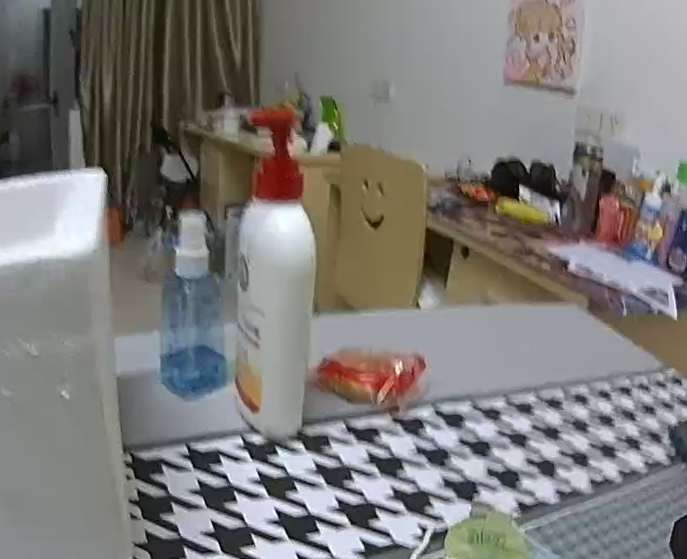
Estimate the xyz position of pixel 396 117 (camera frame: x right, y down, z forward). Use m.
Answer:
(0.230, -0.686, 2.170)

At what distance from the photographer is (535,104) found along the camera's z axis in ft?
4.92

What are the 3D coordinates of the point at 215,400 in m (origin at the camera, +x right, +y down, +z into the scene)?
(-0.090, 0.084, 0.360)

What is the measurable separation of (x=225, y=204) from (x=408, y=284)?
1662mm

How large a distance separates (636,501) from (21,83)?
391.8 centimetres

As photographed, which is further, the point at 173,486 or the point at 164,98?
the point at 164,98

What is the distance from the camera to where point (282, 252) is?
28.8 centimetres

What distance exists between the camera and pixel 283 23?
3.13 m

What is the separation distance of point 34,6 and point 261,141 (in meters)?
2.27

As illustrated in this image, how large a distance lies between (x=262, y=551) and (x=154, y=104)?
3609 mm

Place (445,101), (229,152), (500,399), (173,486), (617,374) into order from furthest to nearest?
(229,152)
(445,101)
(617,374)
(500,399)
(173,486)

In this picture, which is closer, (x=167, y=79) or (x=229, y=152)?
(x=229, y=152)

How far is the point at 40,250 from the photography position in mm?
153

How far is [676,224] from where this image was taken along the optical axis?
105.0 cm

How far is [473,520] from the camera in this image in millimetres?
219

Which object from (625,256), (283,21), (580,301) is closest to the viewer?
(580,301)

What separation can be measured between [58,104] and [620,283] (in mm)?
3556

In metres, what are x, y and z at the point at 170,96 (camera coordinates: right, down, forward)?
(-1.111, -1.300, 3.379)

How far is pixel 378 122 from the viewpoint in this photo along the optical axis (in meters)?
2.29

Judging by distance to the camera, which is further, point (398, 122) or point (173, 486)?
point (398, 122)

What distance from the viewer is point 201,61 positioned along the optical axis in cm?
340.9

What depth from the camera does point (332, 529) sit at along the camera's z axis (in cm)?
25.6

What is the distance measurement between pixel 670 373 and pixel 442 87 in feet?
5.21
